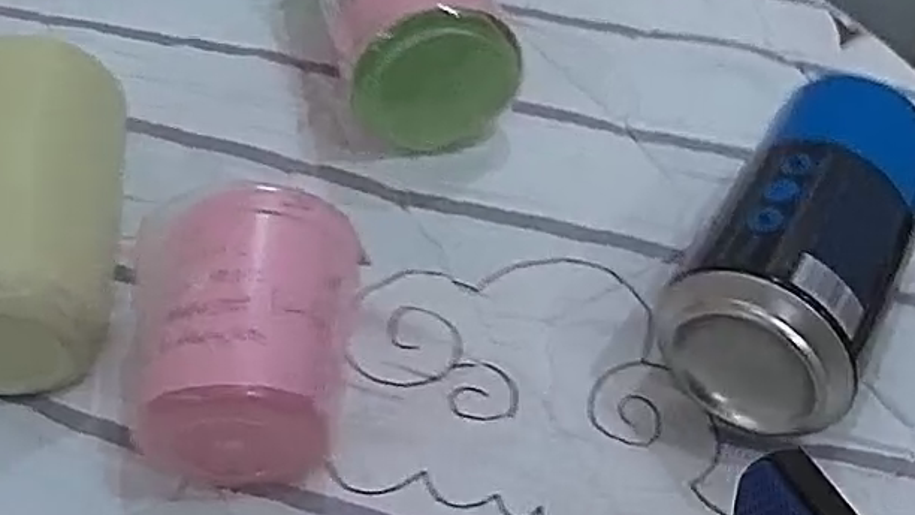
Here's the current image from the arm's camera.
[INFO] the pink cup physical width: 5.8cm
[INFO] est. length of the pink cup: 8.5cm
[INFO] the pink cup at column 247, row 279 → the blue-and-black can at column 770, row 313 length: 14.0cm
